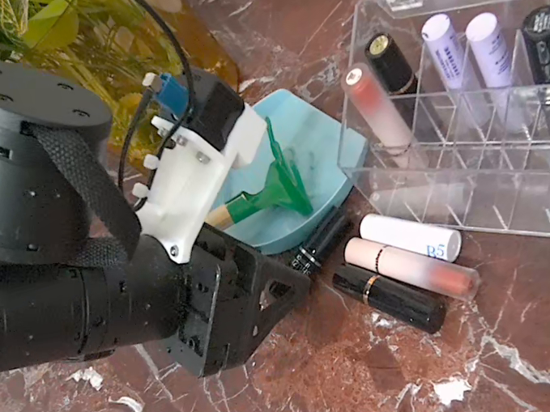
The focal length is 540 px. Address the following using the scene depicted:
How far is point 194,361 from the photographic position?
12.04 inches

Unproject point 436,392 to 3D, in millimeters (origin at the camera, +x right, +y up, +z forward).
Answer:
(95, -103, 304)

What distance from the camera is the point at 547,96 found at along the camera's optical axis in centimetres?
30.3

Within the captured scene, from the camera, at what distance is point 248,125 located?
0.315 metres

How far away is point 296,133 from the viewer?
1.568ft

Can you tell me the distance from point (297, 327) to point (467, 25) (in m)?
0.213

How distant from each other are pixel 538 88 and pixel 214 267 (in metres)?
0.200

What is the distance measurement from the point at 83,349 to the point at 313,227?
0.635ft

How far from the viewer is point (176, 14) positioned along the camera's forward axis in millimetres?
530

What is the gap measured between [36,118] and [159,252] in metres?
0.104

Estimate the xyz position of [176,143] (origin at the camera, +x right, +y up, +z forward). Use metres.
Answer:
(-0.050, 0.028, 0.301)

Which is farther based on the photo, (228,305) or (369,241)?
(369,241)

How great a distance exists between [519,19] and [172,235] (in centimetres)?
21.6

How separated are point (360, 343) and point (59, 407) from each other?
0.316 meters

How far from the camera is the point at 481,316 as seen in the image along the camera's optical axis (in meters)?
0.310

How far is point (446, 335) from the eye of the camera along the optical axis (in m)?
0.317

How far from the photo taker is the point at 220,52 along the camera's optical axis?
571 mm

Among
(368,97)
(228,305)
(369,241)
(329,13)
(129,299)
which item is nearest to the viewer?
(129,299)

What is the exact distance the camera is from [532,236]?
31.4 centimetres

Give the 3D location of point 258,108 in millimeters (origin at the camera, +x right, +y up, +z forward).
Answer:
(-12, 78, 510)

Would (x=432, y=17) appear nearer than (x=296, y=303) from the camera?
Yes

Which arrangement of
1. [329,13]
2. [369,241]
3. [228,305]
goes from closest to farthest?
[228,305], [369,241], [329,13]
